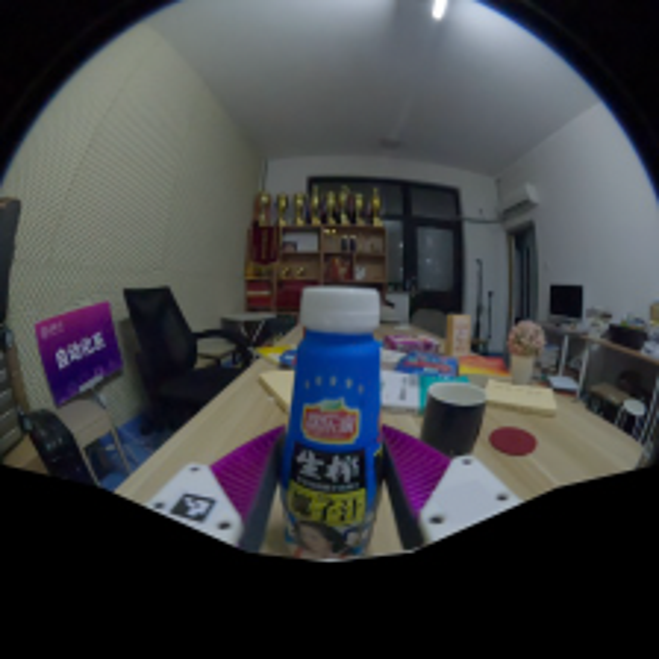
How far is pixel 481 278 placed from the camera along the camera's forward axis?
3116 millimetres

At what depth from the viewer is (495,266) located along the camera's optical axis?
121.45 inches

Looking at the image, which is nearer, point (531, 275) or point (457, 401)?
point (457, 401)

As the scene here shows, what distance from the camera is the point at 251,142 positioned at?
95.20 inches

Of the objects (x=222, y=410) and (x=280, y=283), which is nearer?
(x=222, y=410)

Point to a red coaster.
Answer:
(513, 439)

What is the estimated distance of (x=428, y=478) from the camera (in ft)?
0.283

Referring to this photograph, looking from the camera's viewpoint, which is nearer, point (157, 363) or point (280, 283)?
point (157, 363)

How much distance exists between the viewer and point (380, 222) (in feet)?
9.702

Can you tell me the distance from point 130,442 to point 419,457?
1.768m

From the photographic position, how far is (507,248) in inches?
119.28

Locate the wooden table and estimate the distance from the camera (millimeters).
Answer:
(230,422), 384 millimeters

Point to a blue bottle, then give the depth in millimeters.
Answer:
(336,413), 111 millimeters

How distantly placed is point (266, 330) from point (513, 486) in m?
2.484

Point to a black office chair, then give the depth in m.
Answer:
(172, 339), 1.286 m

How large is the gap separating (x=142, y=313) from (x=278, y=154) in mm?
2836

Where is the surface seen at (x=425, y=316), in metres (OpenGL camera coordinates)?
(1.090, 0.137, -2.850)

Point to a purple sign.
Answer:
(77,348)

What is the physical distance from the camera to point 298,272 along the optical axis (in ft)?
9.945

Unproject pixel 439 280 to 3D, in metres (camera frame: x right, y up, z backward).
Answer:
(1.452, 0.630, -3.187)

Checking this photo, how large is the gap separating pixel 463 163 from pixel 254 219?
9.814 ft

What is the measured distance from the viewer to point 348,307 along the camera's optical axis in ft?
0.393

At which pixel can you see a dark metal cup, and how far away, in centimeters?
[454,416], 24.5 centimeters
